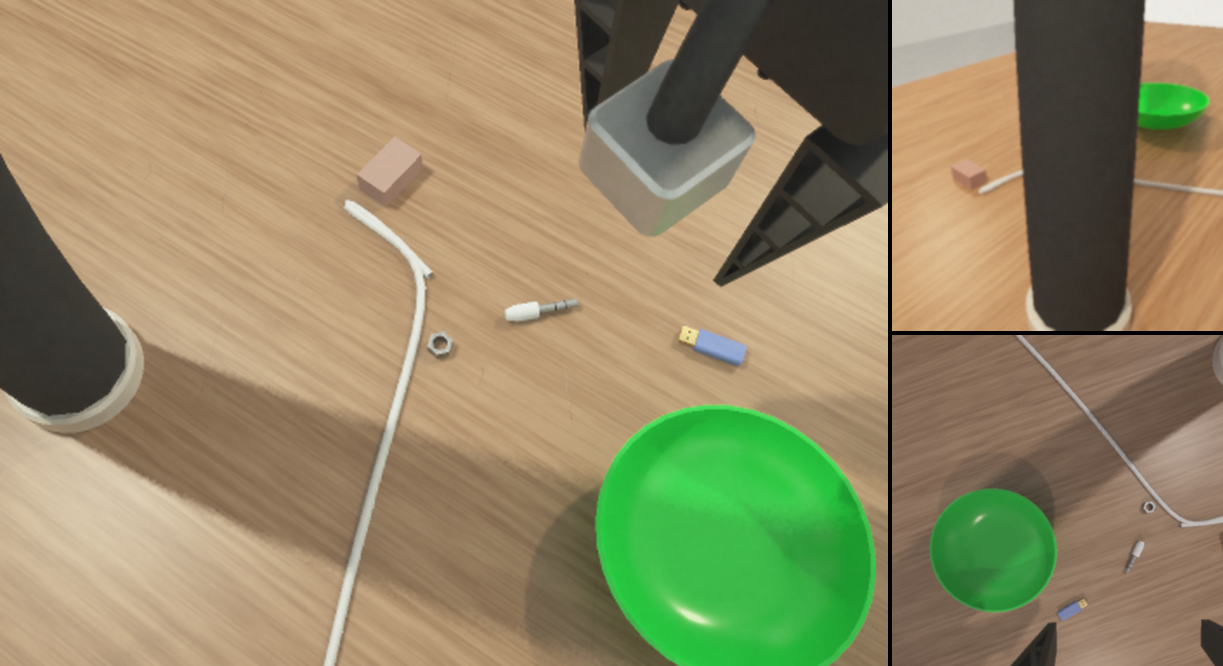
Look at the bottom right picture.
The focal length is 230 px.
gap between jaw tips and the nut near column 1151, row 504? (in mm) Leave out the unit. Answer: 244
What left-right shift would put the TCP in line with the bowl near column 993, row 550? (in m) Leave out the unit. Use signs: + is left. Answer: 0.158
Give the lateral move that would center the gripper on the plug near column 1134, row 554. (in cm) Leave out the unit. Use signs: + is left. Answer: -5.5
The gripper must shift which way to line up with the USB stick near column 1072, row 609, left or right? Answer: left
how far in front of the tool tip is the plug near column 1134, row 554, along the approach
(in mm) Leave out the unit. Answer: 216
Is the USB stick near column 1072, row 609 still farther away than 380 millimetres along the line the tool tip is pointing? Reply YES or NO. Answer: NO.
